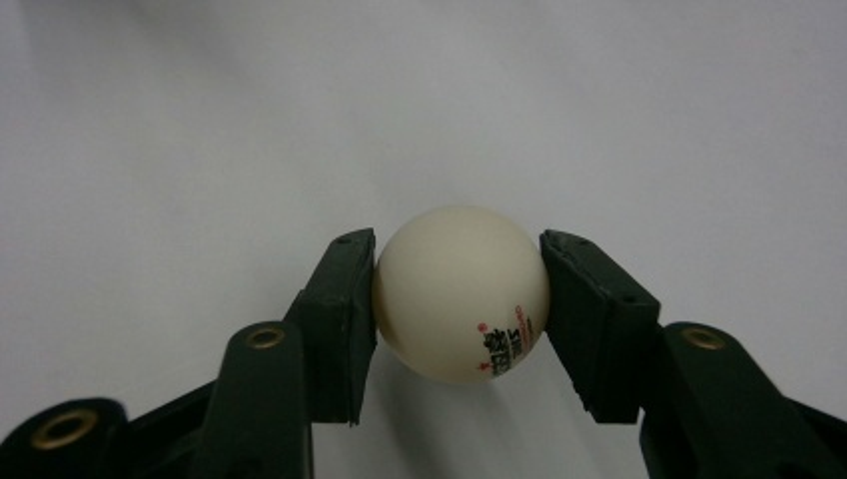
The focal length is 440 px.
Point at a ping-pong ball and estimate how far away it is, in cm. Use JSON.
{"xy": [460, 274], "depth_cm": 7.1}
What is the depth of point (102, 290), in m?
0.120
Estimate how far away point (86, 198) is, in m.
0.131
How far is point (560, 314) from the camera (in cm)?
8.4
